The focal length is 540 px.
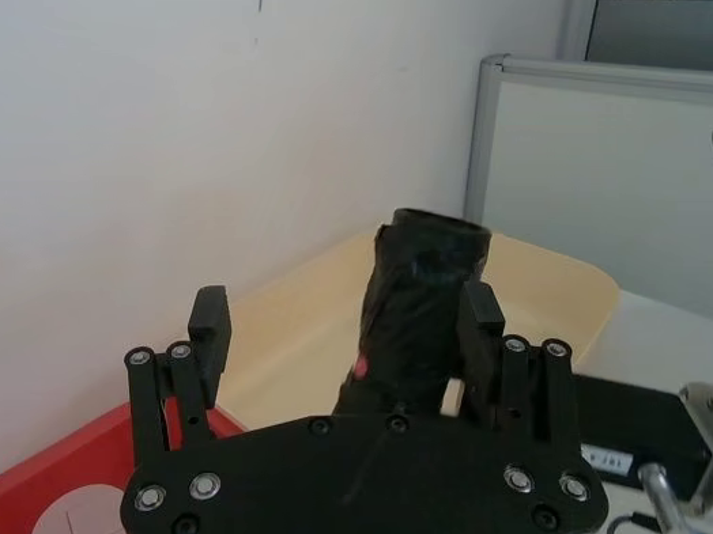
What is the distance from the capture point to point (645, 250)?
28.07 inches

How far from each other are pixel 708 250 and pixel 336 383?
0.49 meters

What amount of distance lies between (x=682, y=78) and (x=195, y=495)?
694mm

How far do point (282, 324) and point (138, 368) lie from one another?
1.296 ft

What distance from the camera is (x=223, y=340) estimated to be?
162 mm

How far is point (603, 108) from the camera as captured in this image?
675mm

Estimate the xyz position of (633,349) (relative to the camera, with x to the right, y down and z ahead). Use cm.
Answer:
(30.2, 9.1, 60.0)

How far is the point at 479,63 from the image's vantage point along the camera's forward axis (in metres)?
0.73

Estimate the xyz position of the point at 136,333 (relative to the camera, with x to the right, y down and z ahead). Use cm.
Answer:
(-18.8, 5.7, 44.7)

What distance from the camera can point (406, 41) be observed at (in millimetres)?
587

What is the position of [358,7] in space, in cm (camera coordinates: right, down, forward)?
(0.2, -24.9, 50.8)

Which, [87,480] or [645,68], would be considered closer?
[87,480]

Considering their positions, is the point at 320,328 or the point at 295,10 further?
the point at 320,328

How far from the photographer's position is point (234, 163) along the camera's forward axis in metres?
0.47

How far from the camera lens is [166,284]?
1.501ft

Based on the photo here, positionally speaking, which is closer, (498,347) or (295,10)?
(498,347)

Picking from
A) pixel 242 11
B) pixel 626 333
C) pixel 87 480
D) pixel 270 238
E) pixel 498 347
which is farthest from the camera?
pixel 626 333

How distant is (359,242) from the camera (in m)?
0.62

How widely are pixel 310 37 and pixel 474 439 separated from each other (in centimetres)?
44.4

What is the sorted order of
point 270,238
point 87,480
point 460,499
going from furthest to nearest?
point 270,238
point 87,480
point 460,499

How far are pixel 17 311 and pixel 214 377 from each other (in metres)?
0.28

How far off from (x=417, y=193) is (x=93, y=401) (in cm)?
47.2

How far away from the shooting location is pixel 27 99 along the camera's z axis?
1.047 feet
